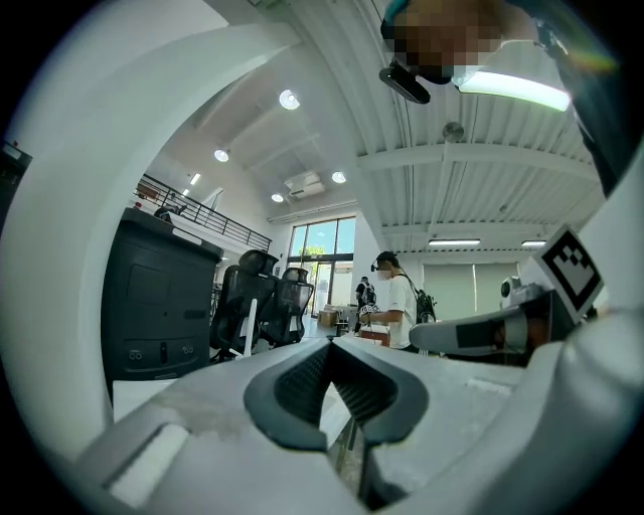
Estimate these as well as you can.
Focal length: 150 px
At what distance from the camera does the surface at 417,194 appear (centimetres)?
211.0 centimetres
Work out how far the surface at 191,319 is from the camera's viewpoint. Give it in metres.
0.494 metres
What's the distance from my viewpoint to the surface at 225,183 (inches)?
193.7 inches
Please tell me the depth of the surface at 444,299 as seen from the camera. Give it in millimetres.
3953 millimetres
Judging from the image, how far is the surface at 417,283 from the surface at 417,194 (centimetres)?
317.4 centimetres
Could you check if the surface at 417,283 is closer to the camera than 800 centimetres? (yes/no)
yes
